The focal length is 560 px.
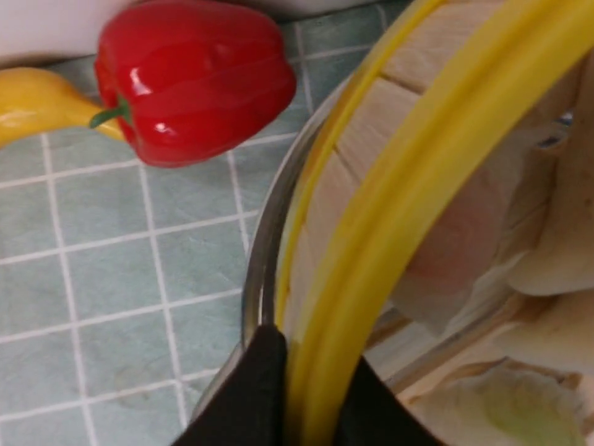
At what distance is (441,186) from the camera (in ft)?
0.236

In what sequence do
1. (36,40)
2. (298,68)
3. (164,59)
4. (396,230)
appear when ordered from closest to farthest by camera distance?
1. (396,230)
2. (164,59)
3. (36,40)
4. (298,68)

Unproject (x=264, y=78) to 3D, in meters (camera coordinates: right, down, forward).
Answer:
(-0.014, -0.062, 0.238)

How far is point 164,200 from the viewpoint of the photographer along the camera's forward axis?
284 mm

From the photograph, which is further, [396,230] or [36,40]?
[36,40]

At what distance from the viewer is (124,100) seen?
9.10 inches

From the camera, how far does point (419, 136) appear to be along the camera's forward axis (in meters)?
0.073

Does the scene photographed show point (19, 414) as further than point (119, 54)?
Yes

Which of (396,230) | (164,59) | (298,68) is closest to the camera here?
(396,230)

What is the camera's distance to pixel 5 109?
0.837 ft

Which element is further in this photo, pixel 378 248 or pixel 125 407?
pixel 125 407

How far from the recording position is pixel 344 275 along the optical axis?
0.079 metres

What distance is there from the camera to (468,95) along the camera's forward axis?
7.0cm

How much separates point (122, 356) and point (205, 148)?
0.380ft

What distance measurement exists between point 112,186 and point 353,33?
14.8 centimetres

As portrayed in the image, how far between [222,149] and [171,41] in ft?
0.162

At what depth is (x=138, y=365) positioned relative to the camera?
0.913 ft

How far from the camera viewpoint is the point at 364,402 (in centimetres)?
8.4

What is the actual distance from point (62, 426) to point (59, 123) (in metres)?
0.148

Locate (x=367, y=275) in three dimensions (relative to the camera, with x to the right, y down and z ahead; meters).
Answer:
(0.010, 0.007, 0.077)

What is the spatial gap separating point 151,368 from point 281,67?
0.524 feet

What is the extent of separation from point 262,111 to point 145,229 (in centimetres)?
9.0

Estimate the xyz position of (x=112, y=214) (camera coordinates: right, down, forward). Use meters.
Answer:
(-0.093, -0.004, 0.281)
